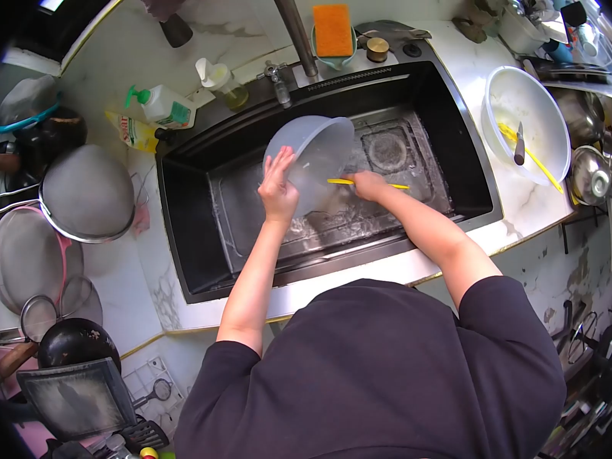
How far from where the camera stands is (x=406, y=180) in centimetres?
59.0

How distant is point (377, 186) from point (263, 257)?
0.886ft

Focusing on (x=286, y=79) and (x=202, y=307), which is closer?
(x=286, y=79)

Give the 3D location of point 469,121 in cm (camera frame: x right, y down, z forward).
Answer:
(34.4, -23.4, 37.0)

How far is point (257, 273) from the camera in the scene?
37.8 cm

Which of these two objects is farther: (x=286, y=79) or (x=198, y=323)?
(x=198, y=323)

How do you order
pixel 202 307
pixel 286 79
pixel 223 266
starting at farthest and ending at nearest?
pixel 223 266 → pixel 202 307 → pixel 286 79

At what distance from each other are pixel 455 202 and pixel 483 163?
0.206 meters

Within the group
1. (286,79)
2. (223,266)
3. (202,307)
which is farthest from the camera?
(223,266)

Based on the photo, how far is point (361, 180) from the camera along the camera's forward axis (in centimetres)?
50.0

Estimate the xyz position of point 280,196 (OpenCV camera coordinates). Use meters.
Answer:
(-0.041, -0.053, 0.370)

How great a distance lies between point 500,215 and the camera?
1.199 ft

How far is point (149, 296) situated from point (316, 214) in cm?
55.1

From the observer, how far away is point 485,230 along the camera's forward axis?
0.368 m

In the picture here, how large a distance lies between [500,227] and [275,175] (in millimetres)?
455

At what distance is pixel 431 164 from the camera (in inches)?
22.64

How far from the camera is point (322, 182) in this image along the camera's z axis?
62.4 centimetres

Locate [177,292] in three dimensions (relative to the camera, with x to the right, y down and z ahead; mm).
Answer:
(-331, 157, 520)

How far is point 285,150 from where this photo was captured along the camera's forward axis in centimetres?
38.4

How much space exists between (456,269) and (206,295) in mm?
508

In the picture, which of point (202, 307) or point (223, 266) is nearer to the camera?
point (202, 307)

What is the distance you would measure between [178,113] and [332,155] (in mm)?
400

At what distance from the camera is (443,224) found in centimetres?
32.4
